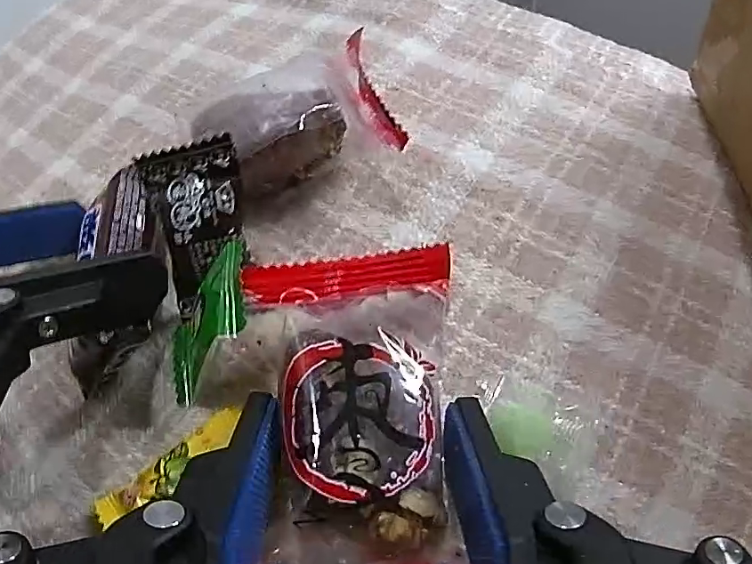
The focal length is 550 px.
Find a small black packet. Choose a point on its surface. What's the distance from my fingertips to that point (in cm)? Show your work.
Where the fingertips would meet: at (361, 423), depth: about 12.9 cm
Small black packet: at (192, 185), depth: about 13.9 cm
Ahead = object depth - fingertip depth = 13.9 - 12.9 = 1.0 cm
Right of the fingertips: about -4.4 cm
Down from the fingertips: about -5.9 cm
Total distance = sqrt(ahead^2 + right^2 + down^2) = sqrt(1.0^2 + (-4.4)^2 + (-5.9)^2) = 7.4 cm
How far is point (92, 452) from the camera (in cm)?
13.3
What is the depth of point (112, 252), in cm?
13.2
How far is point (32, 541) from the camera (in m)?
0.12
